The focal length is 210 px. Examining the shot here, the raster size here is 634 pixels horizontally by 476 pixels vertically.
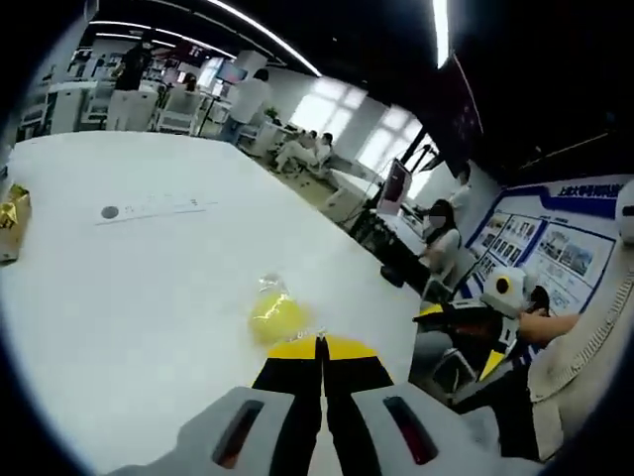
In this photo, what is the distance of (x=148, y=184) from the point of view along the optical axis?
0.367 m

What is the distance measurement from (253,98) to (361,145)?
2767 mm

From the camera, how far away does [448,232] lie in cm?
151.7

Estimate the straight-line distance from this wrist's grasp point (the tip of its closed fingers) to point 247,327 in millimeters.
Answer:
193

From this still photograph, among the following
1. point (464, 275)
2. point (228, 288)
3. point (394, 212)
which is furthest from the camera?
point (464, 275)

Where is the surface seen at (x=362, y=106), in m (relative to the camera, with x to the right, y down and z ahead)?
(0.974, -3.162, 4.291)

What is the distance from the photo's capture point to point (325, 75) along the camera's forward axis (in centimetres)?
437.5

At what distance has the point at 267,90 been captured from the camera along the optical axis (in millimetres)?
2531

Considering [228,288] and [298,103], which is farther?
[298,103]

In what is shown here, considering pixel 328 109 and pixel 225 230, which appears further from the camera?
pixel 328 109

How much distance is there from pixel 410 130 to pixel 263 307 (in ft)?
16.445

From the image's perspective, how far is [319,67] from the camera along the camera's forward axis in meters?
4.172

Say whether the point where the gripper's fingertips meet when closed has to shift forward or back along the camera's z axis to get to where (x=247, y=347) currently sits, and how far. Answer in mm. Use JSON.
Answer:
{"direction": "forward", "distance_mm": 117}

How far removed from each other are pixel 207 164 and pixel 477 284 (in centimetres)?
325.3

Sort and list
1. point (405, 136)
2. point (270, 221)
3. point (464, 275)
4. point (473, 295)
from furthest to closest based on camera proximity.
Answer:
point (405, 136)
point (473, 295)
point (464, 275)
point (270, 221)

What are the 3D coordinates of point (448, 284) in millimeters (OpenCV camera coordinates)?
(1125, 409, 1594)

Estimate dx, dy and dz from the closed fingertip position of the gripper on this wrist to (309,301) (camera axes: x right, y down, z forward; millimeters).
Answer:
(-20, 71, 262)

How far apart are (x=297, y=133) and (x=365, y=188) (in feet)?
8.206

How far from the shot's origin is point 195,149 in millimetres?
695

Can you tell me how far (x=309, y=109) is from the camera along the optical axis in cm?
469.7

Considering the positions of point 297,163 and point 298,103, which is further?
point 298,103

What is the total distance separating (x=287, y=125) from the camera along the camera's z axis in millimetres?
4658

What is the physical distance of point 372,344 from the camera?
0.371 m

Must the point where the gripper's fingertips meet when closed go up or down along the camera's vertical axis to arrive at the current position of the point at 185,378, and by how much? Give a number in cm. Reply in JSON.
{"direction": "down", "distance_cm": 10.6}

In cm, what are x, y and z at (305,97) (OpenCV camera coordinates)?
(-42.5, -371.4, 467.0)

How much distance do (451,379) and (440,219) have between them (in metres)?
1.301

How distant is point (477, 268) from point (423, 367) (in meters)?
2.646
